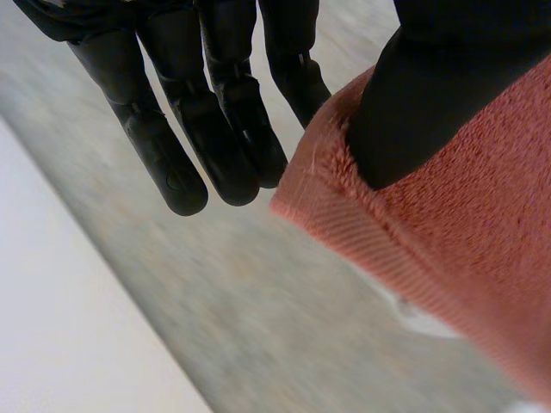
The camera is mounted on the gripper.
Between point (276, 386) and point (122, 201), the object deeper in the scene is point (122, 201).
Measured from the camera, the farther of point (72, 134) and point (8, 317) is point (72, 134).
With point (30, 314) set to zero depth, point (375, 32) sits at 119 mm.
From the look of it, point (353, 276) is 535 mm from the camera.
